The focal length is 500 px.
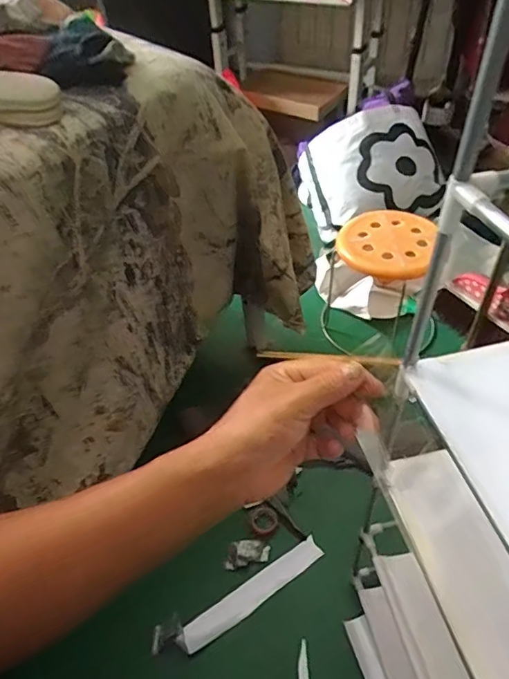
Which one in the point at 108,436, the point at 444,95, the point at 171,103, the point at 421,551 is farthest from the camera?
the point at 444,95

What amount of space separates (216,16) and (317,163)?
2.556ft

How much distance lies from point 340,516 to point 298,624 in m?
0.191

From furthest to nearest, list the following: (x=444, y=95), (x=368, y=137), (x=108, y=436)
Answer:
(x=444, y=95), (x=368, y=137), (x=108, y=436)

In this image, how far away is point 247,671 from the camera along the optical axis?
75.8 centimetres

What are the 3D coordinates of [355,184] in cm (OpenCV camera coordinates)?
(26.0, -39.7, 127.4)

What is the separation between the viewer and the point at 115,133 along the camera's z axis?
563 mm

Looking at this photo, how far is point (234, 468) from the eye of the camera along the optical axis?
351 millimetres

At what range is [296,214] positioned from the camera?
960 millimetres

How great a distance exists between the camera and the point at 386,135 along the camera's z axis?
1269 millimetres

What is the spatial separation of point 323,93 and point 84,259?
138.8cm

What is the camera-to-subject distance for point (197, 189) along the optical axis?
711mm

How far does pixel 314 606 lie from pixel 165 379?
43.8 cm

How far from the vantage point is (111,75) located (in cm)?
59.5

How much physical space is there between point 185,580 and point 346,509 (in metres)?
0.307

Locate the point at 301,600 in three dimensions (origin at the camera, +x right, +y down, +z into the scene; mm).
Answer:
(76, 426, 809)

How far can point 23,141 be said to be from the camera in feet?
1.634

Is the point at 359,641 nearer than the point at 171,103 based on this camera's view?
No

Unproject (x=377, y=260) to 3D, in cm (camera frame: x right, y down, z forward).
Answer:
(26.4, -17.1, 106.7)

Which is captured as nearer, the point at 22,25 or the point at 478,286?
the point at 22,25

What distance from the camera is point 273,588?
2.698 ft

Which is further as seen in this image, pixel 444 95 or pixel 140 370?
pixel 444 95

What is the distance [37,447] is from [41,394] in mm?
81
